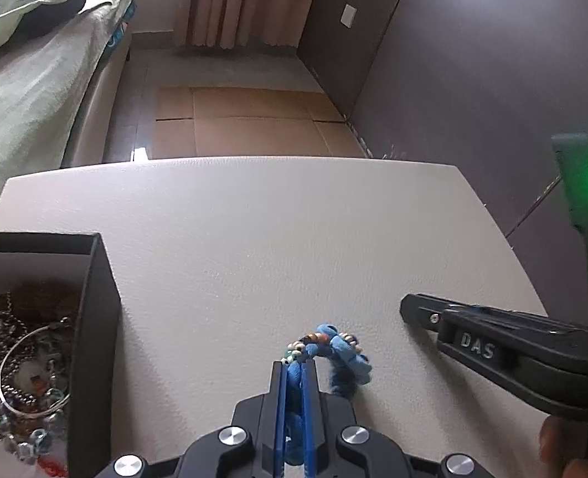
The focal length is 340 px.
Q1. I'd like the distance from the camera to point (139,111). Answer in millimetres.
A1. It's roughly 1037 mm from the lens.

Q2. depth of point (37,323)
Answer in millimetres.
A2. It's about 137 mm away.

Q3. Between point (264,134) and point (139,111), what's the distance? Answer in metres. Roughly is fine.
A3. The distance is about 0.45 m.

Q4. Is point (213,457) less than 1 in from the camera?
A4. No

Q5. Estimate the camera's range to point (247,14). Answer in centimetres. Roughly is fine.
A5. The camera is 129 cm from point (247,14).

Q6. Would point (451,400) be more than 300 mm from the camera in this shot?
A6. No

